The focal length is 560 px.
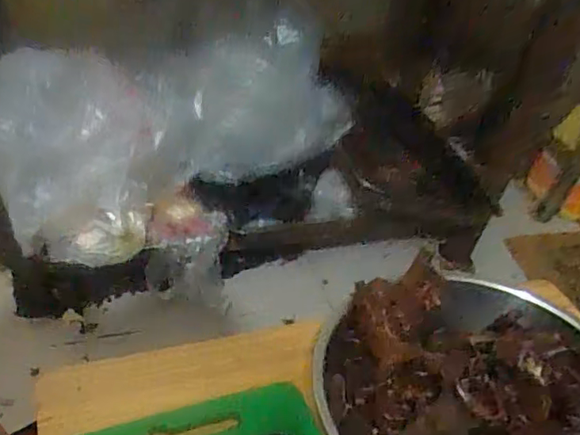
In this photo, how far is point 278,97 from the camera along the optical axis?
1270 mm

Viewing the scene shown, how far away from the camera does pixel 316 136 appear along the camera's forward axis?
4.493ft

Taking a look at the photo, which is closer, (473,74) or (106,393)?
(106,393)

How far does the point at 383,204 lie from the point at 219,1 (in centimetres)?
56.8

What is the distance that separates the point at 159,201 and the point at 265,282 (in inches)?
17.45

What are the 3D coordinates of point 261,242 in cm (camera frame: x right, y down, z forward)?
(-8.0, 6.5, 141.2)

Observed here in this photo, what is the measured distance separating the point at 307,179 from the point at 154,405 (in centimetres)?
88.0

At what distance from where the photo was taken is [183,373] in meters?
0.64

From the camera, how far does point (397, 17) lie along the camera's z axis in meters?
1.15

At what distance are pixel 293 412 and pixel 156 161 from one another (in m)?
0.87

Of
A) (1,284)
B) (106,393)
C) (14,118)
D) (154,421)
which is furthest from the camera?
(1,284)

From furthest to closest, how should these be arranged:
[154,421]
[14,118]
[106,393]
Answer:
1. [14,118]
2. [106,393]
3. [154,421]

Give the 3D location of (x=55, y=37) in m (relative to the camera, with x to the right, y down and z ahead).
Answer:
(-0.410, -0.308, 0.970)

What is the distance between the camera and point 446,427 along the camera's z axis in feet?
1.80

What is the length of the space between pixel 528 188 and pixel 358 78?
83.6 centimetres

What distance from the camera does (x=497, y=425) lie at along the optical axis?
1.773ft

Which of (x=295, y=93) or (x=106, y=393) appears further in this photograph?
(x=295, y=93)

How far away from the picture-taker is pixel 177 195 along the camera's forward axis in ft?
4.50

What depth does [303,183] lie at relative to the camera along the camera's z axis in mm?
1431

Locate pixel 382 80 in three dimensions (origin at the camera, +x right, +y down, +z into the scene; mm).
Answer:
(180, -279, 1290)

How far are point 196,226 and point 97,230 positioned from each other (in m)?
0.23

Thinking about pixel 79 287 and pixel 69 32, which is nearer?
pixel 69 32

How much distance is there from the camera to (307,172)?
1422mm
